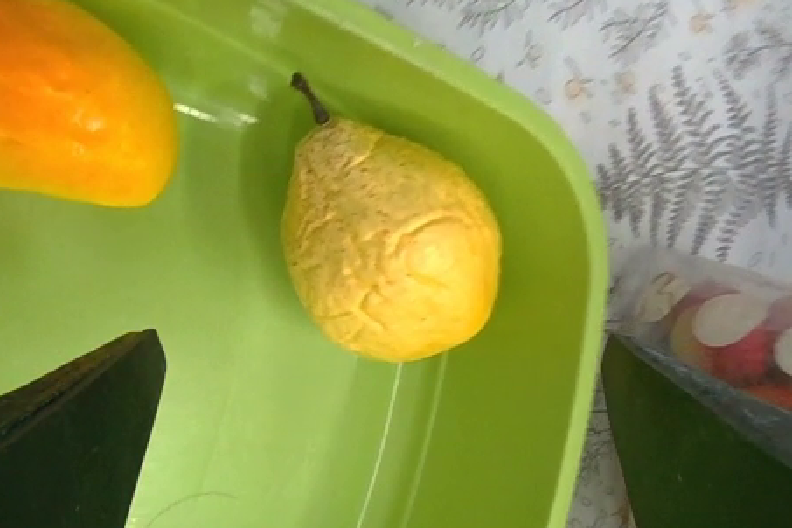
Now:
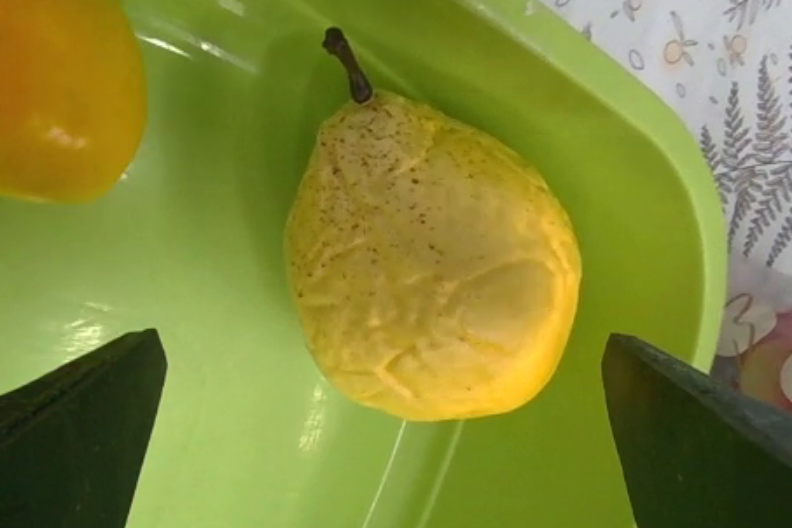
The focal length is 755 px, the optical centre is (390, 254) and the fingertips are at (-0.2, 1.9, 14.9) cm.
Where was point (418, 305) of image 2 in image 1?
[375, 253]
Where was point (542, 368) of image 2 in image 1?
[478, 302]
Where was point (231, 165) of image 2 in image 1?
[237, 183]
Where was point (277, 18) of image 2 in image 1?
[264, 80]
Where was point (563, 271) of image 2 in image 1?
[478, 226]
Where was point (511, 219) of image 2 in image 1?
[434, 190]
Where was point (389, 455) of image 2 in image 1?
[389, 398]
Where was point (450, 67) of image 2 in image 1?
[389, 100]
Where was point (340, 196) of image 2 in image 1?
[314, 187]
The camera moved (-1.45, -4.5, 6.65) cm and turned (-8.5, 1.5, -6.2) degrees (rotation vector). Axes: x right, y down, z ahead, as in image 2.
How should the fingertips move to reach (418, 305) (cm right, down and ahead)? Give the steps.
In image 1: (375, 253)
Lens distortion: small
With the camera's turn undone = (375, 253) rotated by (8.5, -1.5, 6.2) degrees = (361, 138)
Parallax in y = 138 - 305 = -167 px
Pixels from centre = 138 - 254 = -116 px
Depth = (focal length × move down - pixels from centre × move ahead) / parallax = (755 × (-4.5) - (-116) × 6.65) / (-167) = (-3397.5 - (-771.4)) / (-167) = -2626.1 / (-167) = 15.7 cm
Right of the camera = (x - centre x) × depth / focal length = (418 - 390) × 15.7 / 755 = 0.6 cm
Down from the camera = (y - centre y) × depth / focal length = (305 - 254) × 15.7 / 755 = 1.1 cm
Offset = (right, down, depth) - fingertips = (0.6, 1.1, 15.7) - (-0.2, 1.9, 14.9) = (0.8, -0.8, 0.8) cm
Between the fingers? maybe
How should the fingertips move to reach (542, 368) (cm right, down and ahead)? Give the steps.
In image 1: (478, 302)
Lens distortion: small
With the camera's turn undone = (478, 302) rotated by (8.5, -1.5, 6.2) degrees = (458, 198)
Parallax in y = 198 - 368 = -170 px
Pixels from centre = 198 - 254 = -56 px
Depth = (focal length × move down - pixels from centre × move ahead) / parallax = (755 × (-4.5) - (-56) × 6.65) / (-170) = (-3397.5 - (-372.4)) / (-170) = -3025.1 / (-170) = 17.8 cm
Right of the camera = (x - centre x) × depth / focal length = (542 - 390) × 17.8 / 755 = 3.6 cm
Down from the camera = (y - centre y) × depth / focal length = (368 - 254) × 17.8 / 755 = 2.7 cm
Offset = (right, down, depth) - fingertips = (3.6, 2.7, 17.8) - (-0.2, 1.9, 14.9) = (3.8, 0.8, 2.9) cm
Between the fingers? no
